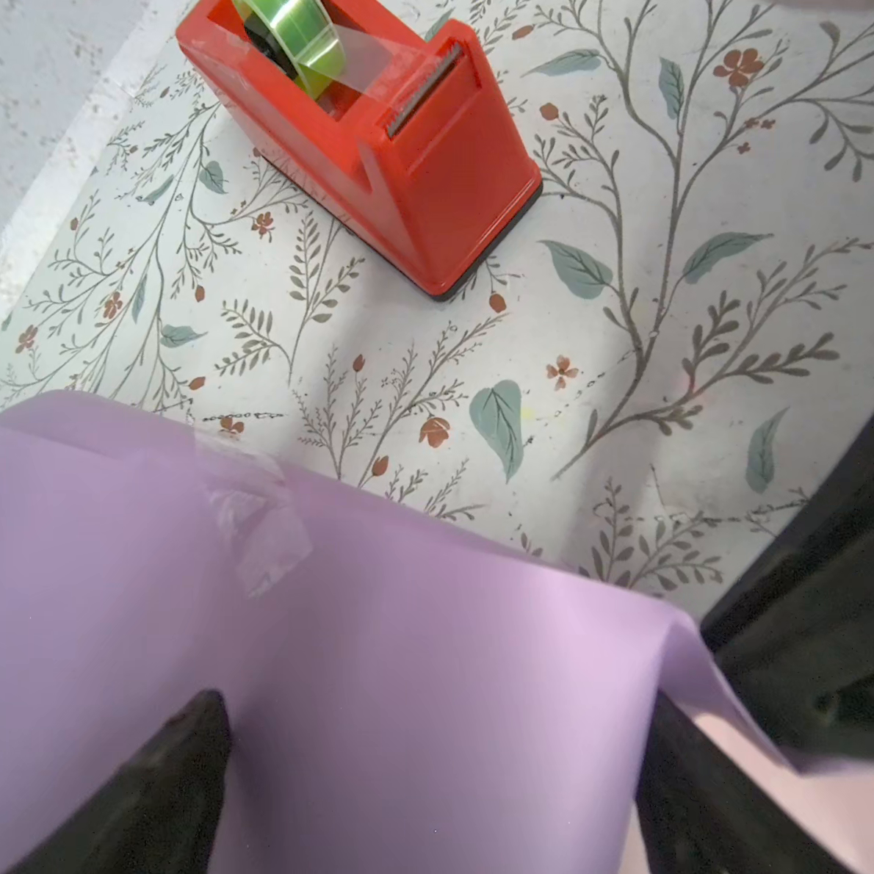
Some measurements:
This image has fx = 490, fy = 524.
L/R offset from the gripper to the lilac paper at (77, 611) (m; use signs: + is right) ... -0.08
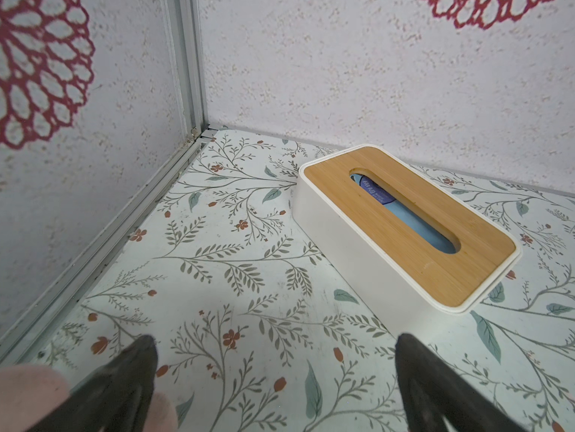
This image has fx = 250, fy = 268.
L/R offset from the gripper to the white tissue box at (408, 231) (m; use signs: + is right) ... 0.10
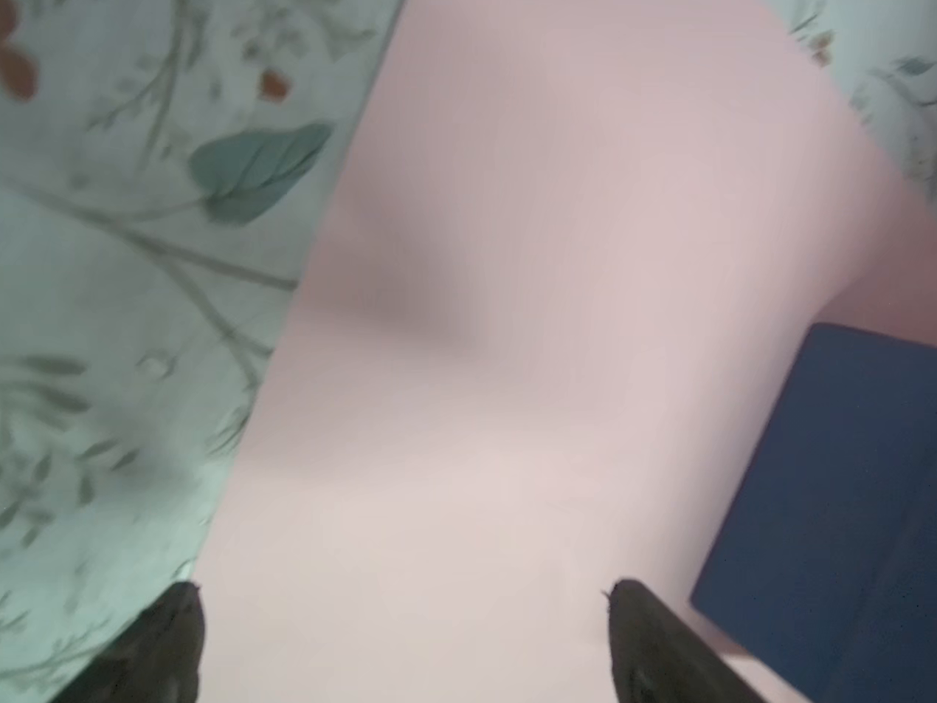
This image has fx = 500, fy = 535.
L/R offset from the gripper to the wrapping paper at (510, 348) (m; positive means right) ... 0.03
